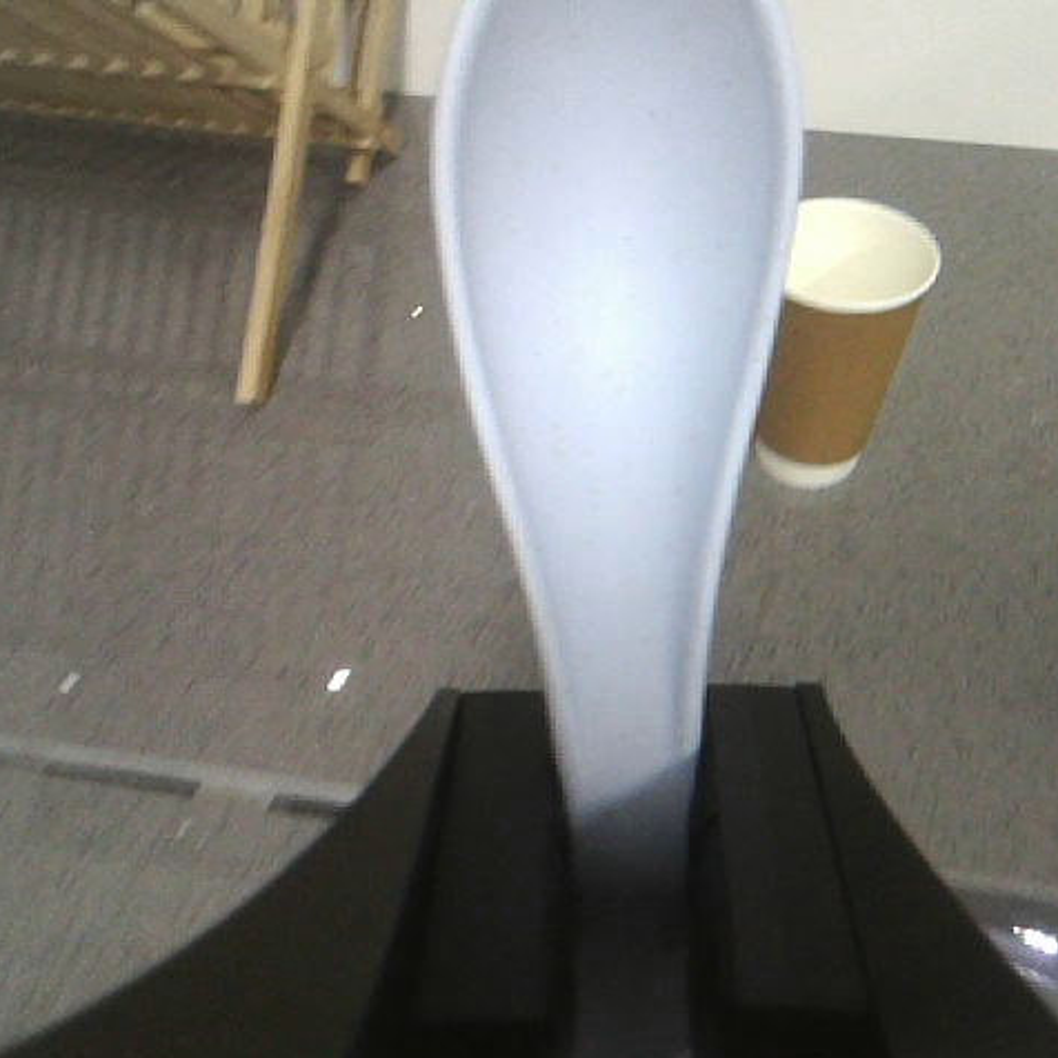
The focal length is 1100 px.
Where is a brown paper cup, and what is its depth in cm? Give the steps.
Position in the image: (863, 267)
Edges: (821, 486), (875, 204)
Span in pixels = √((875 - 821)² + (486 - 204)²) = 287 px
True span ≈ 14.5 cm
Depth = focal length · true span / span in pixels = 1100 · 14.5 / 287 = 55.6 cm
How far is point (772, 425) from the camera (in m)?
0.560
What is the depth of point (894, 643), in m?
0.517
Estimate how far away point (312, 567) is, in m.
0.543
